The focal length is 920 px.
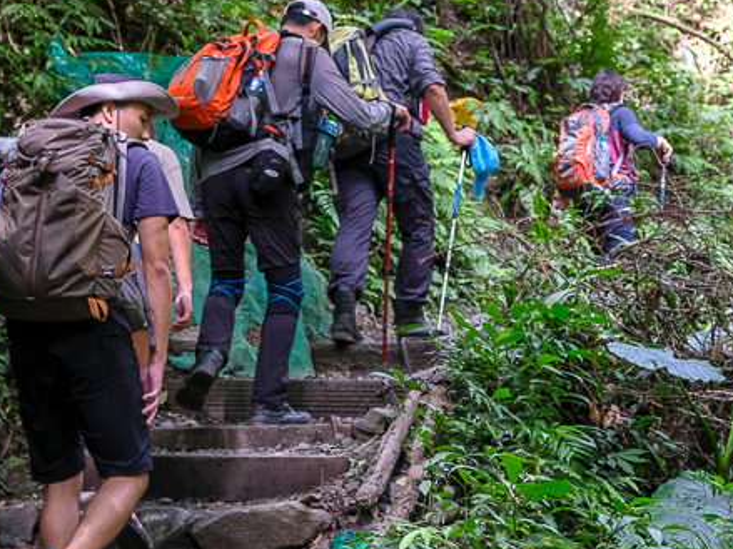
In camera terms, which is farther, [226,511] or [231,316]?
[231,316]

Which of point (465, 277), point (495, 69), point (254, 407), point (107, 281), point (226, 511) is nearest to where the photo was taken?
point (107, 281)

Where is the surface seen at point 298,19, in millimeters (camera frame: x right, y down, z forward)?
(-380, -1421, 5195)

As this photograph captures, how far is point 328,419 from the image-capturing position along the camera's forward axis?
5475 mm

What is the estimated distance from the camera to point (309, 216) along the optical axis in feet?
26.4

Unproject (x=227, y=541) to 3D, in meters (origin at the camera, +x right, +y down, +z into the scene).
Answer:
(-0.62, 1.21, 4.13)

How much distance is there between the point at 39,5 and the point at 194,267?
2.35 metres

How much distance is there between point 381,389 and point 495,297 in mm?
906

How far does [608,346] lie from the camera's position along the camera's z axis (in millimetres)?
3931

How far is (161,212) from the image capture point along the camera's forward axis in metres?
3.70

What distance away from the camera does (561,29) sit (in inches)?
436

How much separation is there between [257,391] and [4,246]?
6.97 ft

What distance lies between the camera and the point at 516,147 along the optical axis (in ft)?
31.7

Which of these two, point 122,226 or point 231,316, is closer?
point 122,226

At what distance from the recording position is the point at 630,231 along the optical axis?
6382mm

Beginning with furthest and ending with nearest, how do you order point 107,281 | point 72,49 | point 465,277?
point 465,277 > point 72,49 > point 107,281

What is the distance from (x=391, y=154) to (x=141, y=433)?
9.27ft

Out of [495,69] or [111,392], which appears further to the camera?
[495,69]

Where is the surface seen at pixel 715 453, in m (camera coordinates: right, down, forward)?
(1.49, 0.76, 3.88)

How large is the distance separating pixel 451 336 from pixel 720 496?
2.25 meters

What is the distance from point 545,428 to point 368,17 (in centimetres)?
668

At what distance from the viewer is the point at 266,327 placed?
16.2ft

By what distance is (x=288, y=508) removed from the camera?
4.10 m
